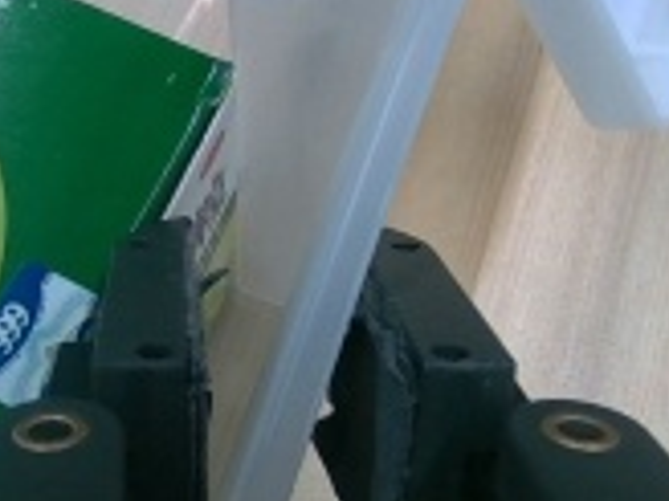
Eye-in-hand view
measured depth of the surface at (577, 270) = 7 inches
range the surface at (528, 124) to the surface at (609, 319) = 2 inches
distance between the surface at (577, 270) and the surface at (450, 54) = 2 inches
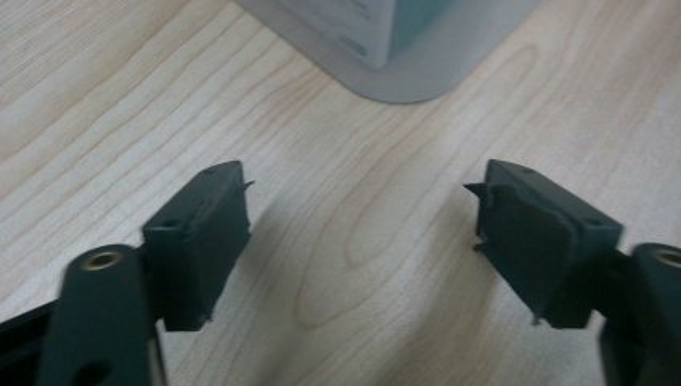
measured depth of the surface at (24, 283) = 4 inches
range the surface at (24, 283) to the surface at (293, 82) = 4 inches
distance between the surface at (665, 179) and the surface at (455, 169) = 3 inches
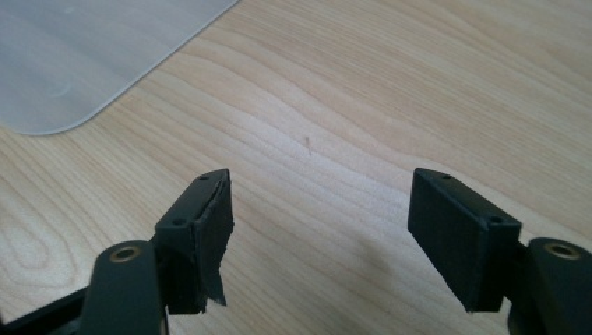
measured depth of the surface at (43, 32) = 7 inches
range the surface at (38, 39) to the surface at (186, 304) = 7 inches
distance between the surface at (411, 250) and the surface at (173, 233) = 4 inches
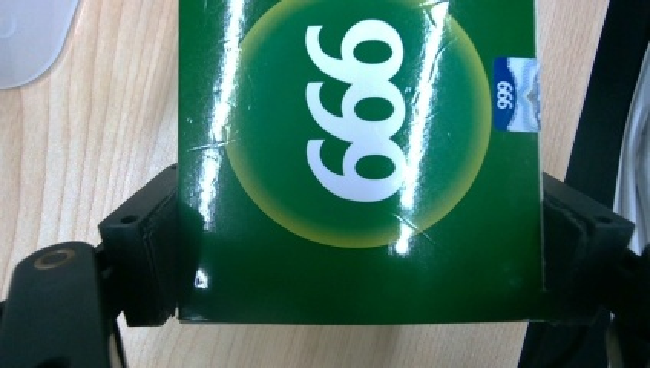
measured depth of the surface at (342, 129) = 3 inches
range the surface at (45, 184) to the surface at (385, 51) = 6 inches
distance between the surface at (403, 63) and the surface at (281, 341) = 5 inches
